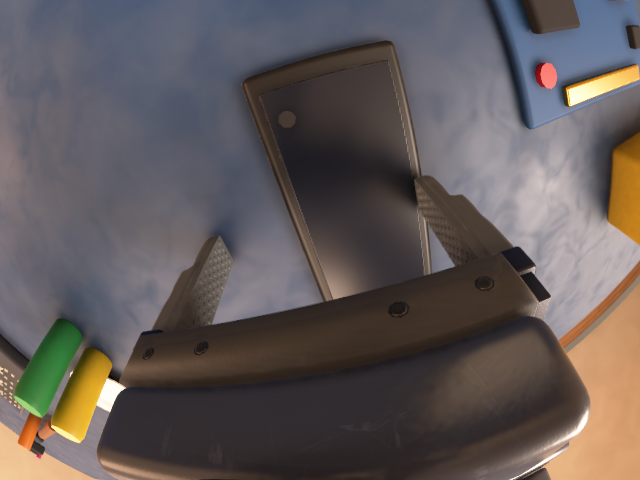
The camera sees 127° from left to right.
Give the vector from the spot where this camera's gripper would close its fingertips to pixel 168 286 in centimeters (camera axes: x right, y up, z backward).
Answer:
(-10.1, -4.1, -2.0)

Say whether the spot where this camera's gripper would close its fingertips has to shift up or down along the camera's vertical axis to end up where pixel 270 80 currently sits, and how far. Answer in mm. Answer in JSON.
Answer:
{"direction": "up", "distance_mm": 62}

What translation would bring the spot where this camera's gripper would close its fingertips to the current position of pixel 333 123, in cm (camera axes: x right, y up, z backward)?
(0.8, 4.4, 3.0)

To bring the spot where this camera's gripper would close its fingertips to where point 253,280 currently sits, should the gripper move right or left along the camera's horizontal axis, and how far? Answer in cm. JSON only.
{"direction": "left", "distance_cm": 4.1}

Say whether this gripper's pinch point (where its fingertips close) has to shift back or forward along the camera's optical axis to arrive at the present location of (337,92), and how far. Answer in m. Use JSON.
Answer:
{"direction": "back", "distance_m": 0.038}

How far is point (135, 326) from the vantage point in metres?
0.193

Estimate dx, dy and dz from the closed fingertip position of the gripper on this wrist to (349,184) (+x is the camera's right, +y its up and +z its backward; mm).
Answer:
(16, 18, 14)

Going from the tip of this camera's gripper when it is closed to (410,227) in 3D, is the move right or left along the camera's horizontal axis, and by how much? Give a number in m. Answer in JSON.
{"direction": "right", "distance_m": 0.052}

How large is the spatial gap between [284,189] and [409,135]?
0.068 metres

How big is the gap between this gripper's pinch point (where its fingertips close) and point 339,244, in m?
0.017

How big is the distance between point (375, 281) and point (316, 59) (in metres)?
0.128

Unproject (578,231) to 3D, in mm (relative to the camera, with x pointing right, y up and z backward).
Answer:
(233, 8, -187)

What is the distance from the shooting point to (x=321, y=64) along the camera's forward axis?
11.3 centimetres

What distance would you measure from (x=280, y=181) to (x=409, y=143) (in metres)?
0.067

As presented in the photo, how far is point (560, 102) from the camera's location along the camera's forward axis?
123mm

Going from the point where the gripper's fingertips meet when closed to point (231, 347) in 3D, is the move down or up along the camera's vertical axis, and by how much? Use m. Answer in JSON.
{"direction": "down", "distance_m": 0.036}

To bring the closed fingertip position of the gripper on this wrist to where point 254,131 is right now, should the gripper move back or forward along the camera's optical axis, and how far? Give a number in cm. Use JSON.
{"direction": "back", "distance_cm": 2.3}

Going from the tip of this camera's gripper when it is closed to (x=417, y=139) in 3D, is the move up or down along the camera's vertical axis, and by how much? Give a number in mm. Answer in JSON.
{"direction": "up", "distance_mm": 44}

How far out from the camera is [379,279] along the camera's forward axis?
0.570 ft

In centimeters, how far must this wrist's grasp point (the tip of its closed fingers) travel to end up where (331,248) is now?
1.7
